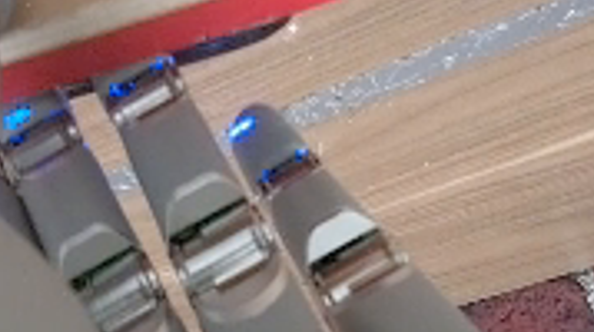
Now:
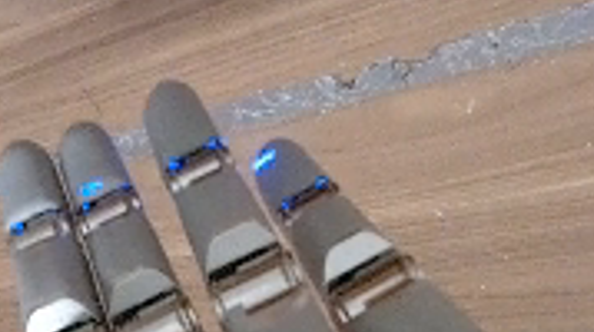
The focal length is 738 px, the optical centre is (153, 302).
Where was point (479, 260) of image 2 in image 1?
hidden
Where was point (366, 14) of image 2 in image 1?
[218, 89]
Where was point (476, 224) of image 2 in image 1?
hidden
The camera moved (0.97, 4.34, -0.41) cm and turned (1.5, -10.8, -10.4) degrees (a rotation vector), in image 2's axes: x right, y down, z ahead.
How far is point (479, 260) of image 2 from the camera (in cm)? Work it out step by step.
Same point in image 1: hidden, so can't triangulate
Estimated depth ~ 42.1 cm
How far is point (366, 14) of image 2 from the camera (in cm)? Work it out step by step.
Same point in image 1: (218, 89)
Lens distortion: small, but non-square pixels can throw off triangulation
Estimated depth ~ 28.5 cm
